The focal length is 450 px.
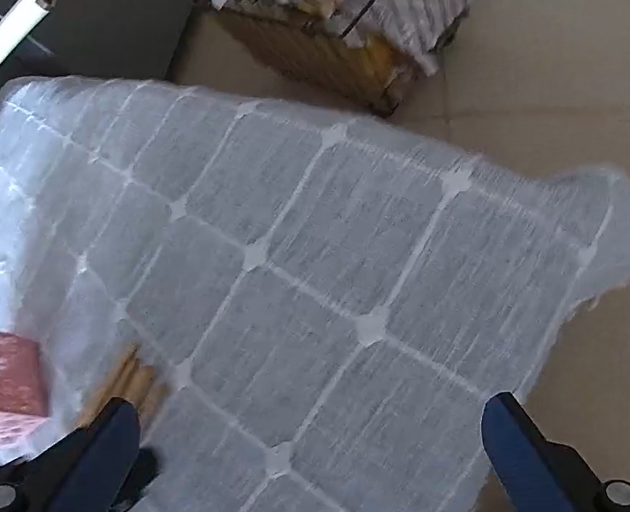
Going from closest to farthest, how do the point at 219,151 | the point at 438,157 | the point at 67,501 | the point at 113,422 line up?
the point at 67,501 → the point at 113,422 → the point at 438,157 → the point at 219,151

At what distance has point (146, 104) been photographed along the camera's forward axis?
0.317 metres

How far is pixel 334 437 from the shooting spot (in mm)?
175

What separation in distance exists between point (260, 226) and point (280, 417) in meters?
0.094

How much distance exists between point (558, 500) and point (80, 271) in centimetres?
31.3

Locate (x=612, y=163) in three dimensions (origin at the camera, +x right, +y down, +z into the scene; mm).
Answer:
(369, -120, 460)

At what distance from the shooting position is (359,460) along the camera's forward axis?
0.550ft

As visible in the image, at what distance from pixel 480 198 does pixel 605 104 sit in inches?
18.72

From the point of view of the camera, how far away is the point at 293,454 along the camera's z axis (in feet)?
0.590

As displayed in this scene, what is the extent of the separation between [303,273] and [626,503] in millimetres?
165

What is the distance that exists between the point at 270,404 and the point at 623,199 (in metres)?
0.200

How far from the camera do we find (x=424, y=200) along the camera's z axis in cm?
19.0

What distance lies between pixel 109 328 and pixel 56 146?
0.226 metres

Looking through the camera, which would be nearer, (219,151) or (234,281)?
(234,281)

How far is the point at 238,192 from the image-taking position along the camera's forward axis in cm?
24.0

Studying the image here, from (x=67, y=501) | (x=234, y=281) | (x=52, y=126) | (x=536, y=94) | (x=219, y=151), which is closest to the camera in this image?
(x=67, y=501)

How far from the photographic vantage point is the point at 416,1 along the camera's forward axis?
496 millimetres

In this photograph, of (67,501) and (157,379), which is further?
(157,379)

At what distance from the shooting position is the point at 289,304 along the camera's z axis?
20.4cm

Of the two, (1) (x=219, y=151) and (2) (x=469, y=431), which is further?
(1) (x=219, y=151)

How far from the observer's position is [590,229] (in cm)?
16.7

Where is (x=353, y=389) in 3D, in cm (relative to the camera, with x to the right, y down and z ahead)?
(1.6, 5.5, 17.8)

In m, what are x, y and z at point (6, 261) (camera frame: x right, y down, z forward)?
(-0.299, 0.001, 0.361)
